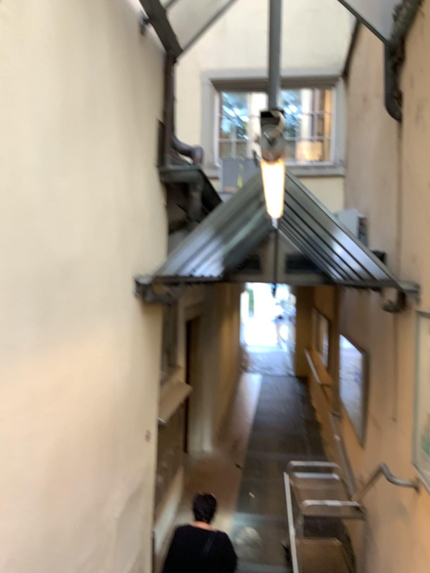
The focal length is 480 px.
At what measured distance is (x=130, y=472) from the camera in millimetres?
3332

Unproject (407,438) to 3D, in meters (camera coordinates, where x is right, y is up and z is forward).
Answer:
(1.17, -0.94, 2.94)

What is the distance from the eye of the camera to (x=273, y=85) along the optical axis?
4.01 ft

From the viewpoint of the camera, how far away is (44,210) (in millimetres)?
2021

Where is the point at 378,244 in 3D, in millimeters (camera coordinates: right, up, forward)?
(1322, 332, 3918)

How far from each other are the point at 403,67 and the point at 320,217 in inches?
45.1

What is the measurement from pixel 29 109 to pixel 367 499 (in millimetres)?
3822

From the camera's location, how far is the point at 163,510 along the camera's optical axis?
4.35 meters

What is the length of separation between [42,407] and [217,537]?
1972 mm

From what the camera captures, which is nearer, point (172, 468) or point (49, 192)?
point (49, 192)

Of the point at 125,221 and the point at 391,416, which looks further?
the point at 391,416

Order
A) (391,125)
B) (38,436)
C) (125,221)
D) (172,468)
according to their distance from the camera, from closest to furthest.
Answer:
(38,436), (125,221), (391,125), (172,468)

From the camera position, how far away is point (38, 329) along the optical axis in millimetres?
2010

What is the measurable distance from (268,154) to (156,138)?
2519 mm

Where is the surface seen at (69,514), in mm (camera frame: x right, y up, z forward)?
(-721, -1132, 2371)

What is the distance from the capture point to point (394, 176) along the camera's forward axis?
3510mm

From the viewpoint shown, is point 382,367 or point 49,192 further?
point 382,367

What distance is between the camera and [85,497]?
2.55 m

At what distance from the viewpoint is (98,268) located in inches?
103

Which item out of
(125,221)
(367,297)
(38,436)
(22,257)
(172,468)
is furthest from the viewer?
(172,468)

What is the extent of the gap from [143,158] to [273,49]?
223 cm

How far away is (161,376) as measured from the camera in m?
4.60

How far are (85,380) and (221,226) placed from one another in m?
1.70
